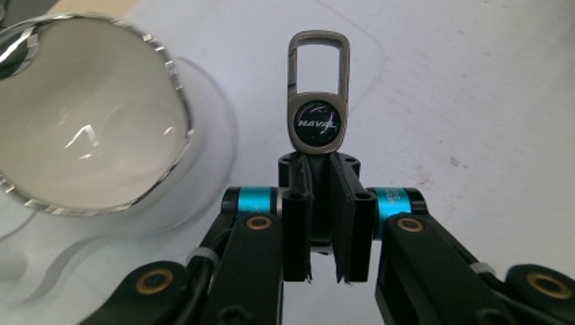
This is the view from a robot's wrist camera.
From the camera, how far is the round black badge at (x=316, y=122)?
12 cm or so.
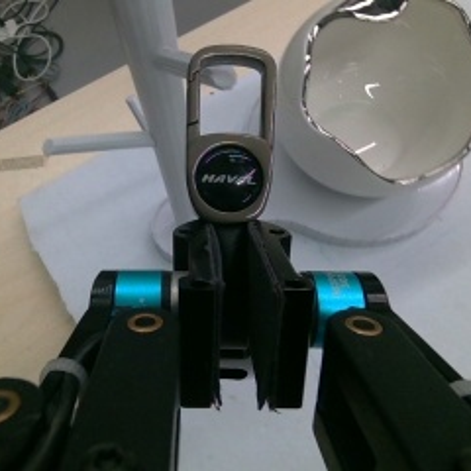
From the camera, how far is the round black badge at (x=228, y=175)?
12 cm or so.
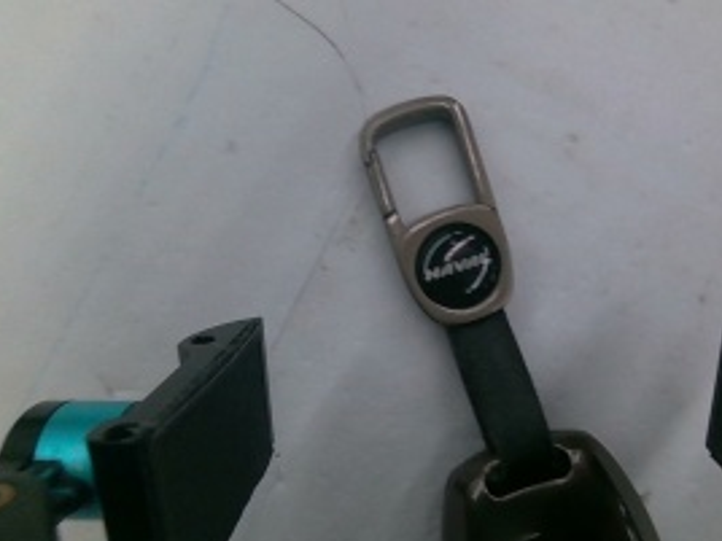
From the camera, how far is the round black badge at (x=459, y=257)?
11 cm or so.
